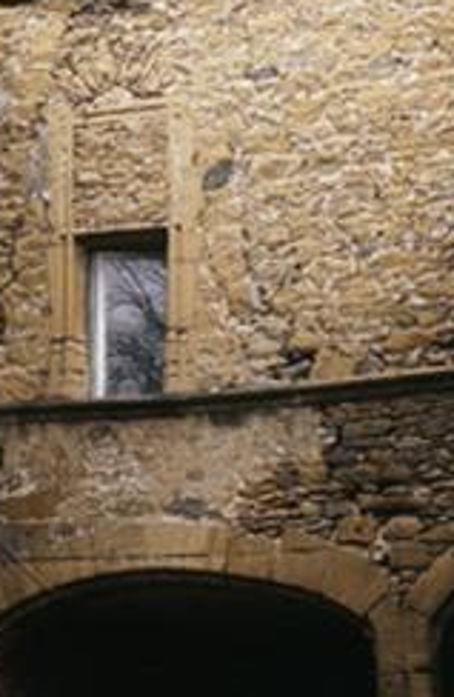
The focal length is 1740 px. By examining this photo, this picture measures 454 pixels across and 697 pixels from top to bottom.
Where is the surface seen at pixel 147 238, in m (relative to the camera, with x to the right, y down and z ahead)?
(-0.46, -0.63, 10.00)

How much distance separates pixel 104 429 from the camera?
968cm

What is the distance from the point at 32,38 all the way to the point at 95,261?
55.5 inches

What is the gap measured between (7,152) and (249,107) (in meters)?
1.47

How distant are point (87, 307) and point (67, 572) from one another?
1.55 metres

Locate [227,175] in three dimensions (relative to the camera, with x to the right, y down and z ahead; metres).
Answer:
(0.00, -0.98, 9.86)

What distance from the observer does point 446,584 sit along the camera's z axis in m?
8.99

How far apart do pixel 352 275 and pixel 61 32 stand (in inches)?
93.0

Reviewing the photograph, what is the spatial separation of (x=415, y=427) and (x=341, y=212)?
1.29 m

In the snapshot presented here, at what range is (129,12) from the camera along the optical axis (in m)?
10.2

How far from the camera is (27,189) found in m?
10.1

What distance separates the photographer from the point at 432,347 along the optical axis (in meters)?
9.35

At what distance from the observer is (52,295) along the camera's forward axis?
9.93 meters

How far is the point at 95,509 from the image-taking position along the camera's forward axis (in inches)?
378

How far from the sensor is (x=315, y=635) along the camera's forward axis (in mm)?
11917

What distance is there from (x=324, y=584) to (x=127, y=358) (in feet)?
6.02

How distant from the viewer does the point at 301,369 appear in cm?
952

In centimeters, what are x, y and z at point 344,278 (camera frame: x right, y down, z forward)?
(65, -39, 957)
